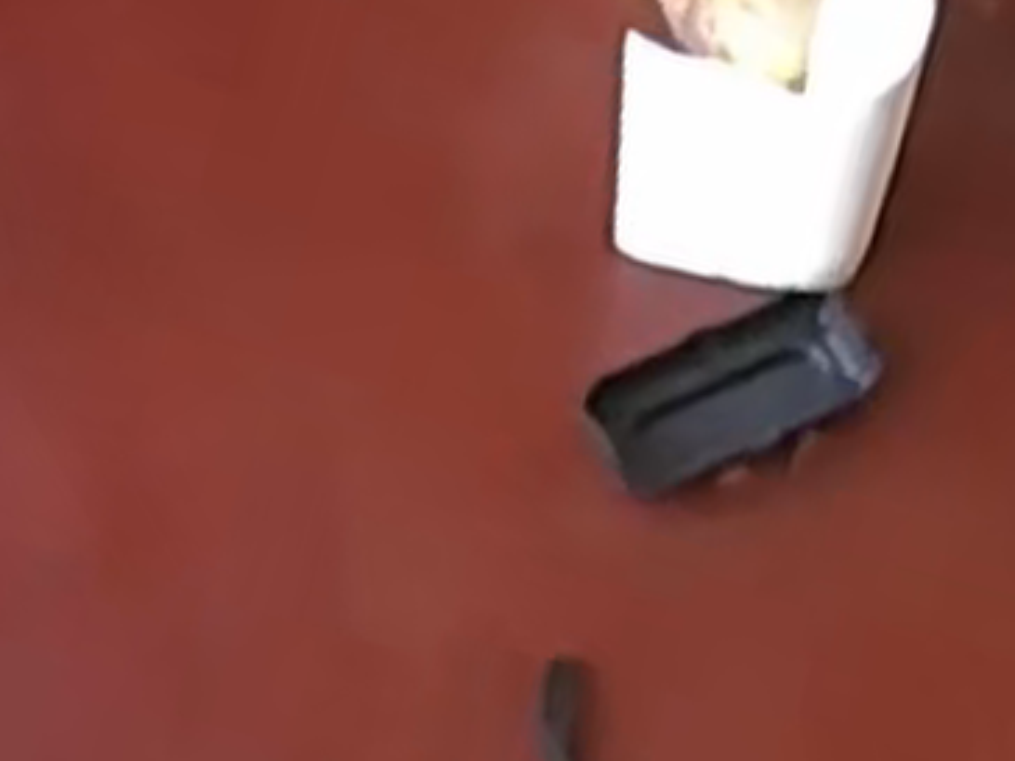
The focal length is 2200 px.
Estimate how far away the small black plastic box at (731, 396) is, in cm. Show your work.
Endpoints: (604, 451), (868, 333)
Real size ~ 11.1 cm
Apparent size = sqrt((868 - 604)**2 + (451 - 333)**2) = 289 px
Depth = focal length * real size / apparent size = 2200 * 11.1 / 289 = 84.5 cm
